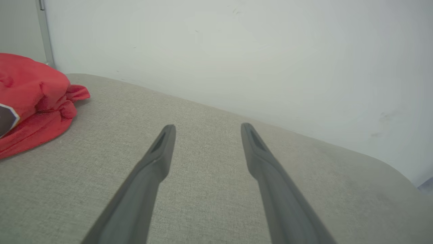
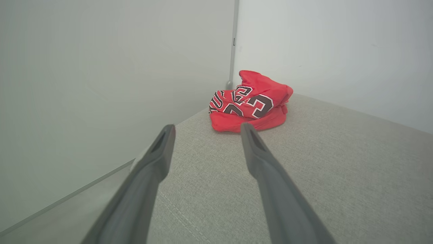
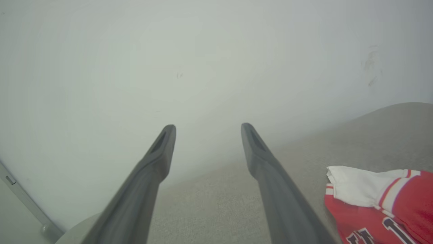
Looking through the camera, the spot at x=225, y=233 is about 0.267 metres away.
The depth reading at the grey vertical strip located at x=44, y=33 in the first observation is 0.577 metres.
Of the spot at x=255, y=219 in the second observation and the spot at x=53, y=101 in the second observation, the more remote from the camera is the spot at x=53, y=101 in the second observation.
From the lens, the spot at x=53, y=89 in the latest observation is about 0.485 metres away.
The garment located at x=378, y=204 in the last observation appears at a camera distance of 0.187 metres.
